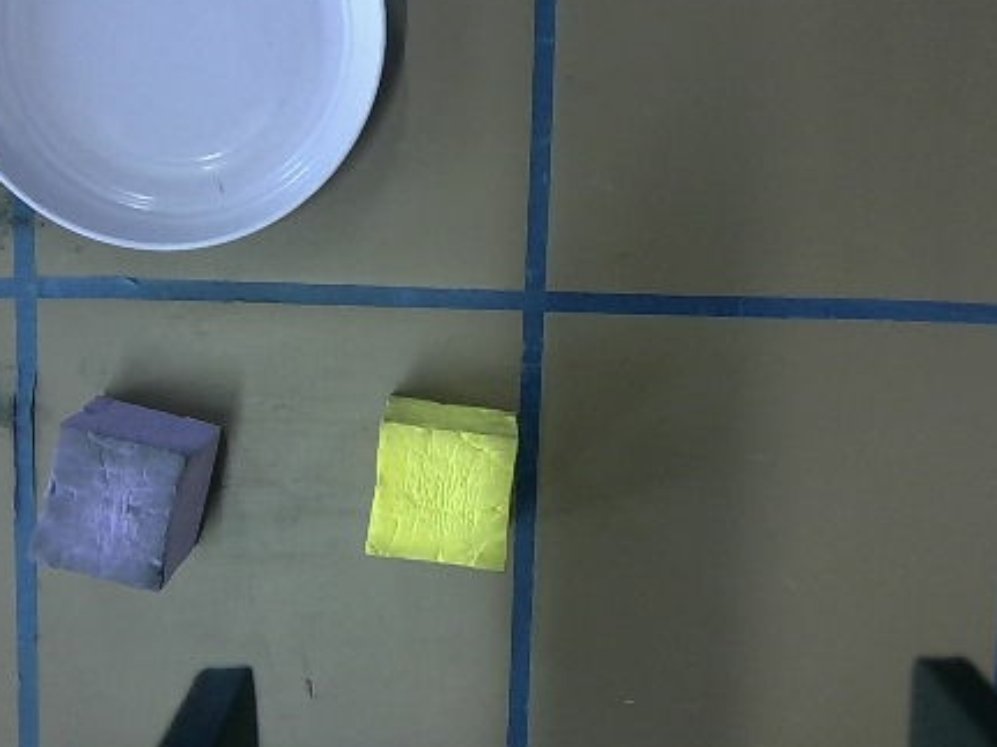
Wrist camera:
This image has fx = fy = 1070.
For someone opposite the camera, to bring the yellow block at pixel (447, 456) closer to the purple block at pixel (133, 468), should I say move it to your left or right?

Right

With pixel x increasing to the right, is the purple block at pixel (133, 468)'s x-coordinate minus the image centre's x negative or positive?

Negative

